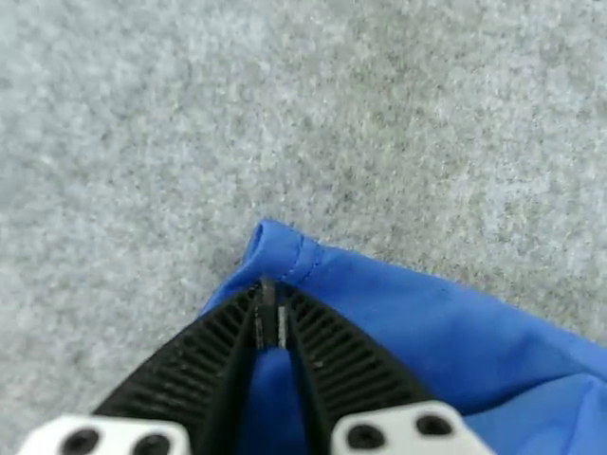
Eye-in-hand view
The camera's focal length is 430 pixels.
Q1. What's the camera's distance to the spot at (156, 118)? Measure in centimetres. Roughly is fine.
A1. I'd estimate 12 cm.

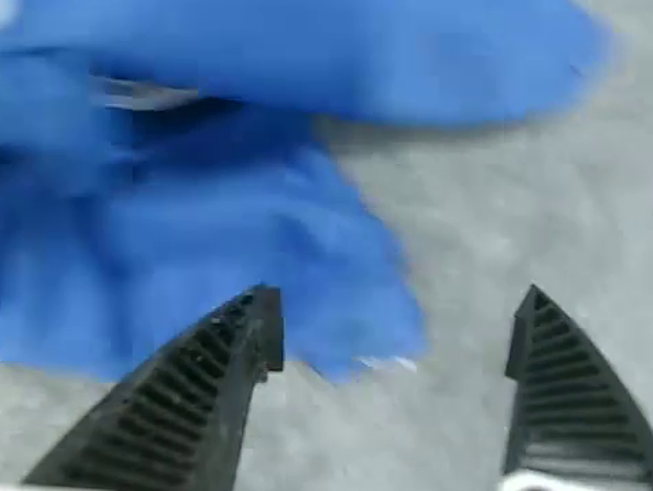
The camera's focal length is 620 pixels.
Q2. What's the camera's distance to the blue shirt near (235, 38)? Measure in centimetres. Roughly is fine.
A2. I'd estimate 20 cm.

